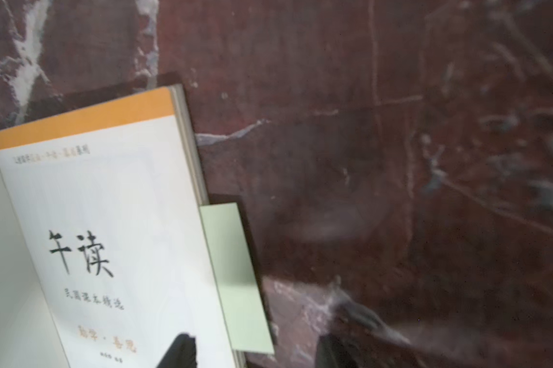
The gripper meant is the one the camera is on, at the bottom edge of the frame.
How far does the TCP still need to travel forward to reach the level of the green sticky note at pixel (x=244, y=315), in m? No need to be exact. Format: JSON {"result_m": 0.02}
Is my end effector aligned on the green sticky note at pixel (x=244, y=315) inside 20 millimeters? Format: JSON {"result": true}
